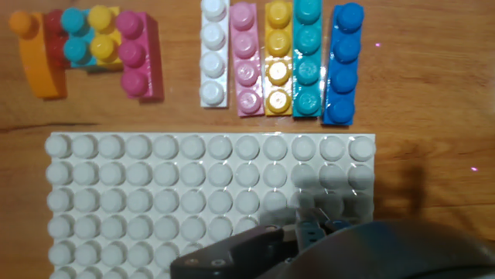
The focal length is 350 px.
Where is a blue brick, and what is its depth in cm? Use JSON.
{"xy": [348, 12], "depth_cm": 36.2}
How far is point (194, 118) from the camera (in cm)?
43.4
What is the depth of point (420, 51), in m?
0.407
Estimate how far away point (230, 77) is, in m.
0.424
